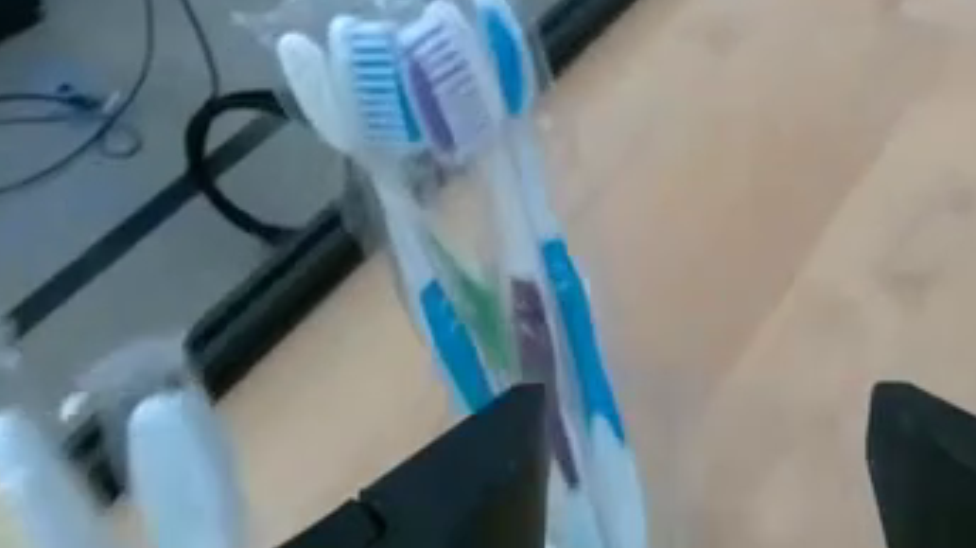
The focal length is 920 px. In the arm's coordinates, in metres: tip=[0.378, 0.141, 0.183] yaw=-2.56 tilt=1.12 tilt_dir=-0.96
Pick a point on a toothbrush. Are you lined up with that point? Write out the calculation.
Toothbrush: pixel (503, 29)
Spot straight below the gripper: below the picture
Offset right in the picture ≈ -0.035 m
Offset up in the picture ≈ 0.098 m
Picture right, in the arm's axes = (cos(yaw), sin(yaw)) = (cos(-2.56), sin(-2.56)) = (-0.836, -0.549)
Picture up, in the arm's axes = (-sin(yaw), cos(yaw)) = (0.549, -0.836)
Move = offset right × picture right + offset up × picture up = -0.035 × (-0.836, -0.549) + 0.098 × (0.549, -0.836) = (0.083, -0.063) m
Target = tip + move = (0.378, 0.141) + (0.083, -0.063) = (0.461, 0.078) m
Length of the move = √(0.083² + (-0.063)²) = 0.104 m
Lined up (within 0.02 m)? 0.104 ≥ 0.02, so no
